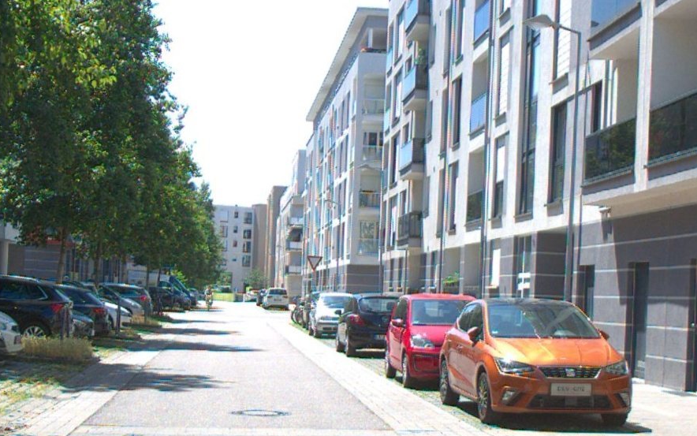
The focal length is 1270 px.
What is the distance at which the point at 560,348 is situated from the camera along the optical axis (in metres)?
15.1

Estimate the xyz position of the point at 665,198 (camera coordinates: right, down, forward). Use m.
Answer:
(5.62, -0.32, 23.12)

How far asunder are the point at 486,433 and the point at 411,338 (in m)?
6.80

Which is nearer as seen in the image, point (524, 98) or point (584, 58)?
point (584, 58)

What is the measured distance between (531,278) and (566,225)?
3.13 metres

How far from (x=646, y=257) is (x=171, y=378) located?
9.06 m

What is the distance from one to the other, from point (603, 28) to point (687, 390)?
748 centimetres

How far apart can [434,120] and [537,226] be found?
1758cm

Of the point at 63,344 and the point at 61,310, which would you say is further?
the point at 61,310

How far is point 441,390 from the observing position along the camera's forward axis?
2029 cm

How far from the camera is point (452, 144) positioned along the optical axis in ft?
149

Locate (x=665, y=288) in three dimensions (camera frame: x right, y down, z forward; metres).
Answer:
(5.58, 1.19, 22.86)

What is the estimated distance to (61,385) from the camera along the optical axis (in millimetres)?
19609

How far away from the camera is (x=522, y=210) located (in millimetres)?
34870

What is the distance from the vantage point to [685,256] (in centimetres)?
2198

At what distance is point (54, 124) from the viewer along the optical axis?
25350 mm

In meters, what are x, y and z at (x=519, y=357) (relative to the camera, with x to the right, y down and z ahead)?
(1.99, 1.56, 14.97)

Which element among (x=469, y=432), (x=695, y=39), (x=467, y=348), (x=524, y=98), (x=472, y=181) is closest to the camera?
(x=469, y=432)

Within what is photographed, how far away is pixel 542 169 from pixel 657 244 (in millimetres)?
9026

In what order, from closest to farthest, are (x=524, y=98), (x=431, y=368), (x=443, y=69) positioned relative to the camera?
(x=431, y=368)
(x=524, y=98)
(x=443, y=69)

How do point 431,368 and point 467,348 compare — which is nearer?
point 467,348

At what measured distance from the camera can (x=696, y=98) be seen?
2235cm

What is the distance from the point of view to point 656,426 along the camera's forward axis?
15343 mm
